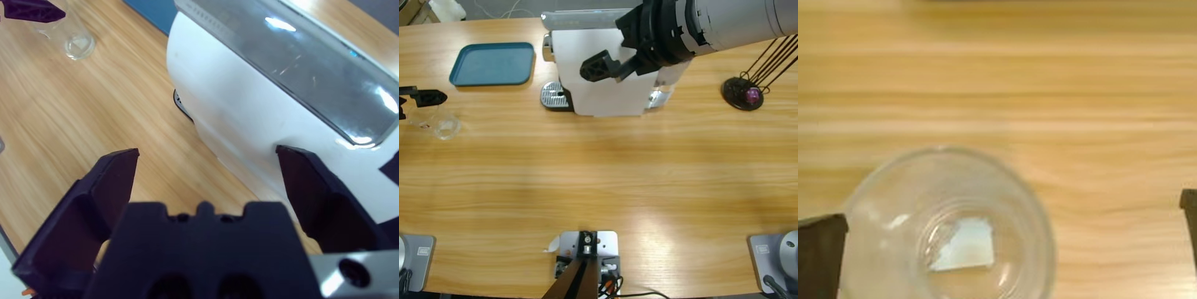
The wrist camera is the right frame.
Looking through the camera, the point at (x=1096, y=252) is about 214 mm away.
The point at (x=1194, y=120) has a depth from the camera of 228 mm.
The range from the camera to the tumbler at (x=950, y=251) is 218 mm.
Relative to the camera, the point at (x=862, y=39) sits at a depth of 250 mm.
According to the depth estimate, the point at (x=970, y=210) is 224 mm from the camera.
